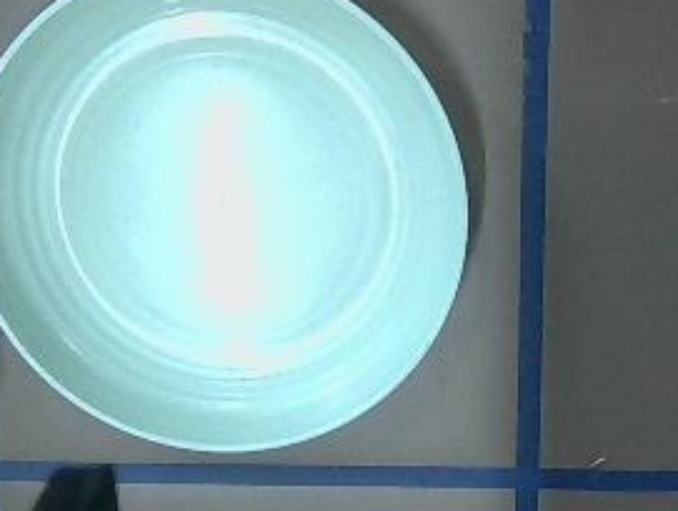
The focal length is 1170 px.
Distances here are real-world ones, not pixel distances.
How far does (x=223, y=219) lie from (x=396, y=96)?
0.087m

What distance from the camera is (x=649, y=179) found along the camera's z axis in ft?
1.499

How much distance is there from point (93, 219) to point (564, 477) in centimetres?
22.4

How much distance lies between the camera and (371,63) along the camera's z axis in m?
0.437

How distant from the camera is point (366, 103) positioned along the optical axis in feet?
1.464

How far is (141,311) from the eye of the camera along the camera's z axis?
486 millimetres

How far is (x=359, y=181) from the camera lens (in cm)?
46.0

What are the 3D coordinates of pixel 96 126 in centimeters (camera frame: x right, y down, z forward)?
(-9.5, -5.1, 46.3)

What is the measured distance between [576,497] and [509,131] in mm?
163

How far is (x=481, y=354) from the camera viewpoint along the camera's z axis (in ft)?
1.597

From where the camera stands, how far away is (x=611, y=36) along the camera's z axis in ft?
1.447

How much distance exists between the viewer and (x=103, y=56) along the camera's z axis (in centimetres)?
45.0

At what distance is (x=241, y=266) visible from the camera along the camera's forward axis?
477 mm

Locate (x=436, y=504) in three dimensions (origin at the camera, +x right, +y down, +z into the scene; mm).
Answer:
(42, 107, 510)

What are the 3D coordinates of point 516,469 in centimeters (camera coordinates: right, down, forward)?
(7.6, 9.1, 50.2)

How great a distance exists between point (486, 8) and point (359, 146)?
2.84 inches

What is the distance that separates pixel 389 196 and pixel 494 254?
0.051m
